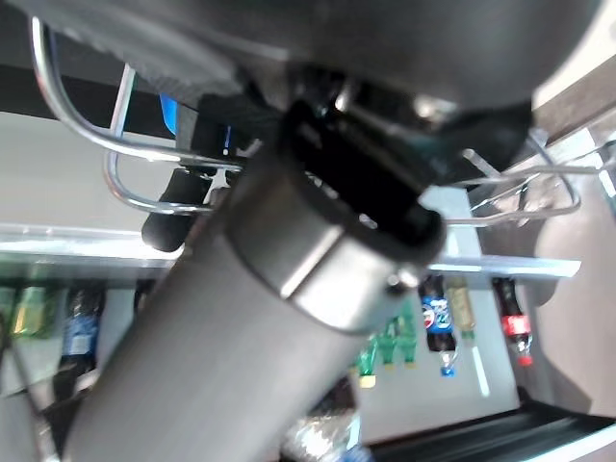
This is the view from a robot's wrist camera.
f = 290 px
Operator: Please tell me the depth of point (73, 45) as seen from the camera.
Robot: approximately 18.9 inches
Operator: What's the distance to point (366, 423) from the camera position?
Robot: approximately 27.8 inches
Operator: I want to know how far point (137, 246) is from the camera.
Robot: approximately 16.2 inches
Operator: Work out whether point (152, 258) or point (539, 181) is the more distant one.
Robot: point (539, 181)
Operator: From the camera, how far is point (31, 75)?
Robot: approximately 20.6 inches
